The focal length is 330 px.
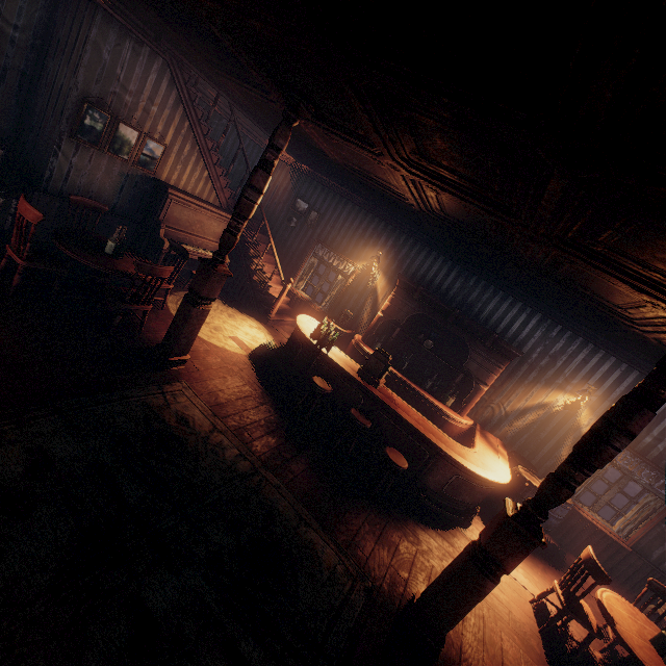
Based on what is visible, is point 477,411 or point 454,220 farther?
point 477,411

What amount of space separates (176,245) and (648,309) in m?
6.81

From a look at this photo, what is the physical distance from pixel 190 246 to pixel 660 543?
1129 cm

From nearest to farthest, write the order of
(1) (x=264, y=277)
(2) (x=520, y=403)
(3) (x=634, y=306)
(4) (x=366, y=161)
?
(3) (x=634, y=306) < (4) (x=366, y=161) < (2) (x=520, y=403) < (1) (x=264, y=277)

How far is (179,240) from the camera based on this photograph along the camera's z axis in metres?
7.32

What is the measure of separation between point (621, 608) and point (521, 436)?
10.7ft

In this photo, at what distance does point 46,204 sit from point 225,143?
4836 mm

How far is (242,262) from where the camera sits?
8.84 meters

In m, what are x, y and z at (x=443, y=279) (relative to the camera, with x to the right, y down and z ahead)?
(2.66, -1.29, 7.99)

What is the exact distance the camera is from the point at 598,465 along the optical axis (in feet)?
8.89

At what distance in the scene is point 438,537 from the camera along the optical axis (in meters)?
4.92

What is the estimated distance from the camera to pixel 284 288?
27.2ft

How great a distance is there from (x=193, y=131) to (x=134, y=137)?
120cm

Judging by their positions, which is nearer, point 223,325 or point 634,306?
point 634,306

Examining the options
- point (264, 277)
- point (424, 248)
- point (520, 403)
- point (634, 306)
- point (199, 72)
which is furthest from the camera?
point (264, 277)

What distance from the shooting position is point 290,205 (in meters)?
9.70

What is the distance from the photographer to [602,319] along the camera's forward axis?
5285mm

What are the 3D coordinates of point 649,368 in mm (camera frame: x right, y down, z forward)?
(6055, 686, 6363)

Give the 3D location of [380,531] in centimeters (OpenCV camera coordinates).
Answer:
(62, 259, 435)

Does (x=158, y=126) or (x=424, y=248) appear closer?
(x=158, y=126)

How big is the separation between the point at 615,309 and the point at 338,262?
20.1ft

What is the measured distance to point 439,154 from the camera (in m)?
3.04

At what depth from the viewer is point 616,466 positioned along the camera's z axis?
21.7ft
